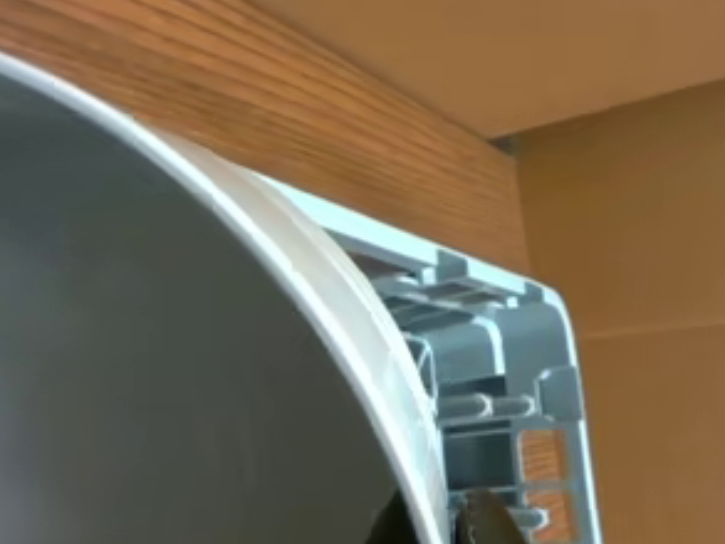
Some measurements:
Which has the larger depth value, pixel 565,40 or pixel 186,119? pixel 565,40
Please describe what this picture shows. A large, round-rimmed grey object fills the left side of the view, with a pale blue-grey plastic frame behind it, a strip of wood grain and plain brown surfaces.
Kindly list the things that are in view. Round-rimmed grey object, plastic frame, wood-grain surface, brown surfaces, dark gripper tips
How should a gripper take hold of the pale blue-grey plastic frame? Grip it gently by its outer edge, keeping clear of the thin inner bars.
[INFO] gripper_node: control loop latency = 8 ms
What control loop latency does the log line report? 8 ms
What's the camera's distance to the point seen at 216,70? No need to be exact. 37 cm
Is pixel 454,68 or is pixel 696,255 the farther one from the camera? pixel 696,255
